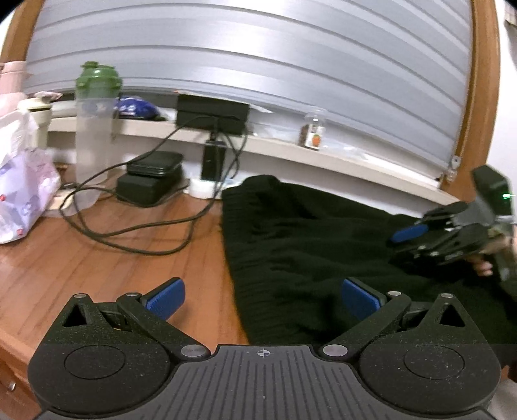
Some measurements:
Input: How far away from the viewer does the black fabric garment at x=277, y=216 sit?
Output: About 333 millimetres
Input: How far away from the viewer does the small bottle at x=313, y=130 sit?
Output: About 443 millimetres
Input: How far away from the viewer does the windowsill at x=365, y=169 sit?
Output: About 468 millimetres
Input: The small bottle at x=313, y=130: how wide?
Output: About 41 millimetres
